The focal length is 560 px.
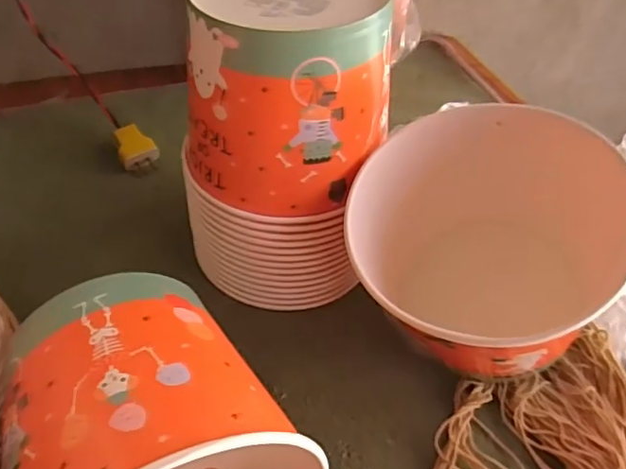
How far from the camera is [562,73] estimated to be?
0.96m

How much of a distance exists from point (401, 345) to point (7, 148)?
0.48 meters

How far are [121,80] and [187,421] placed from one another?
1.795 feet

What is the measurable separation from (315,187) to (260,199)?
3.9 centimetres

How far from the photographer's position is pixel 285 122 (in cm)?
34.6

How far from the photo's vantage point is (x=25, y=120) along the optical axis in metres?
0.65

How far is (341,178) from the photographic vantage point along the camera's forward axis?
38.6cm

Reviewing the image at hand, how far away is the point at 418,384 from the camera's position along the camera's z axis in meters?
0.43

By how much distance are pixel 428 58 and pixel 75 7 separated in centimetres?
45.8

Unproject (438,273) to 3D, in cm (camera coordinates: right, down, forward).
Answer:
(9.9, 3.1, 46.0)

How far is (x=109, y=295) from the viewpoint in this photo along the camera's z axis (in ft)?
1.01

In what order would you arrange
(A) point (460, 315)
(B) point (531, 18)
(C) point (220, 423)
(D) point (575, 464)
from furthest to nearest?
(B) point (531, 18) > (A) point (460, 315) > (D) point (575, 464) > (C) point (220, 423)

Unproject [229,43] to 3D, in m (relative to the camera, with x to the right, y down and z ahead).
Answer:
(-0.049, -0.112, 0.320)

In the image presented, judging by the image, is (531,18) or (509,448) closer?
(509,448)

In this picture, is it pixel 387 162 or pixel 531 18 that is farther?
pixel 531 18

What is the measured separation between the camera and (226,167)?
1.247ft

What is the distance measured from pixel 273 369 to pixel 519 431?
17.8 centimetres

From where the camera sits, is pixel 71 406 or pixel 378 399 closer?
pixel 71 406

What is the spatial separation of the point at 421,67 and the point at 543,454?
1.688 ft

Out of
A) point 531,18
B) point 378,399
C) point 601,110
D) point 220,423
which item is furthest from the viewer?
point 601,110

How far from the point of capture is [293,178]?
0.37m

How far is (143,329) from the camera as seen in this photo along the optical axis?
28.9 cm

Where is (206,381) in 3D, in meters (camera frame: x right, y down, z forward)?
(-0.052, 0.071, 0.271)
